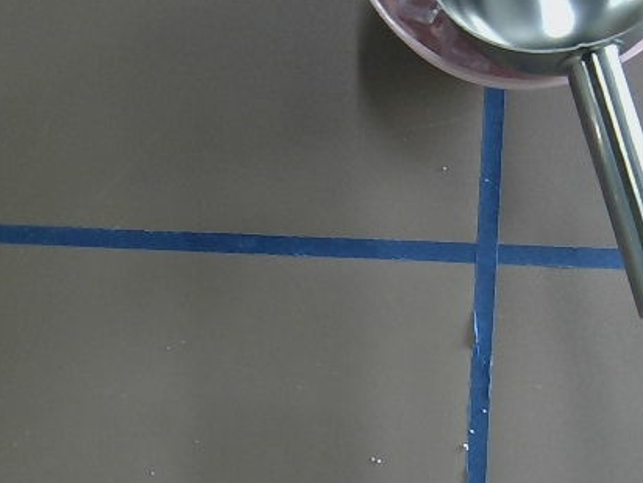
Input: Which is nearer to us in this shot, the spot at pixel x=167, y=8 or the spot at pixel x=629, y=8?
Output: spot at pixel x=629, y=8
Input: What is the distance between the camera and the spot at pixel x=567, y=168? I need it in mm. Leave out the unit.
Output: 345
Input: What is the true 3D distance from the spot at pixel x=167, y=8 to the spot at pixel x=322, y=60? I need it in mm. Leave out the unit.
Output: 84
Input: Guess how far the spot at pixel x=292, y=336 is from the lens. I need it in mm. Leave out the unit.
Output: 363
Input: How far into the scene is the spot at pixel x=322, y=60, counting from the camera? I need it in mm. Leave out the unit.
Output: 366
Input: At what distance from the camera does the spot at pixel x=52, y=164 appear? I need it in mm. Leave out the unit.
Output: 386
Input: Give me the direct distance from the spot at pixel x=292, y=336 to the spot at pixel x=629, y=8. I need it in mm. Leave out the unit.
Output: 211
Input: Guess how far the spot at pixel x=219, y=203 is from the lens. I need it in mm. Leave out the unit.
Output: 371
